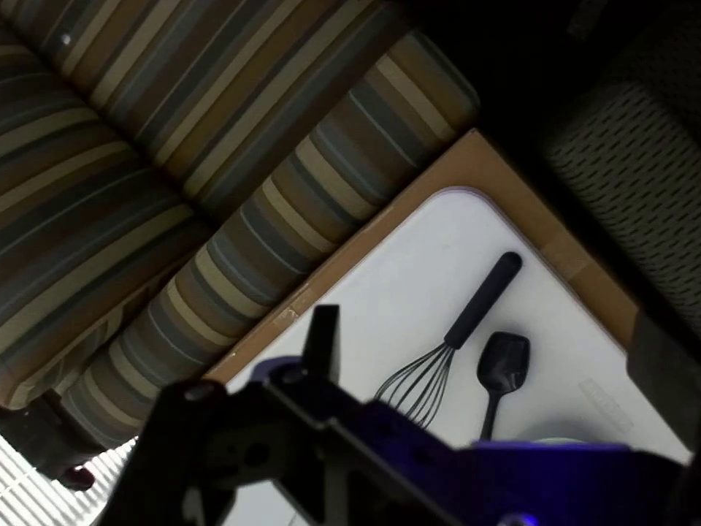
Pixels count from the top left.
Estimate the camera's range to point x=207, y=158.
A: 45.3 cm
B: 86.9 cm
B
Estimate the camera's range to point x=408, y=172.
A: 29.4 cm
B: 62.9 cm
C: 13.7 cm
B
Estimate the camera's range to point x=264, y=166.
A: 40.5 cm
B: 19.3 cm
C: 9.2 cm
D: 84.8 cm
D
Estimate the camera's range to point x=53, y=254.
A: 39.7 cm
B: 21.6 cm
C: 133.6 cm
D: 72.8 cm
D
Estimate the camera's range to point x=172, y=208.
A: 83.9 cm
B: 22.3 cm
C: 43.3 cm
A
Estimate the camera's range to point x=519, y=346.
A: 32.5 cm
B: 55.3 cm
B
